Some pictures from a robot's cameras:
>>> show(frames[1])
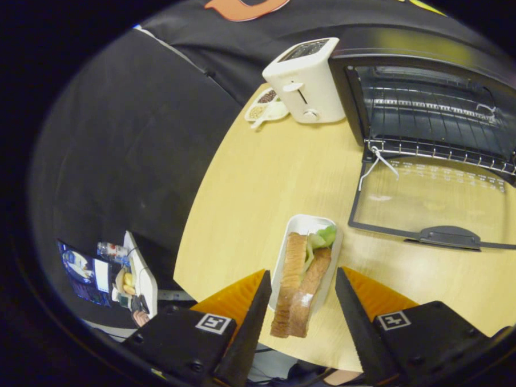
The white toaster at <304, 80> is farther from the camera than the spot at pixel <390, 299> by 159 mm.
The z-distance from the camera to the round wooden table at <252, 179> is 388 mm.
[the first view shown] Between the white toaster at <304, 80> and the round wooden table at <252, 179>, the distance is 244 mm.
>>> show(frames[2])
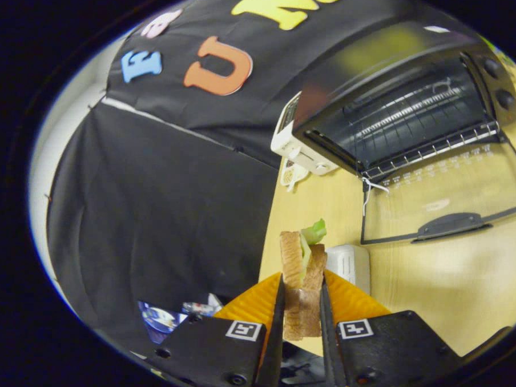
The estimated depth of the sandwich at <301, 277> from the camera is 114 mm.
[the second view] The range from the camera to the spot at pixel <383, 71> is 120 mm.
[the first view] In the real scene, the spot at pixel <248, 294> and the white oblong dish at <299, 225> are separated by 176 mm, point to point.
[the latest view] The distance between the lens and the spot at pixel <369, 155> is 274 mm.
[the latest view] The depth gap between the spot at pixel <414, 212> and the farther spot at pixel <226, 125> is 612 mm.
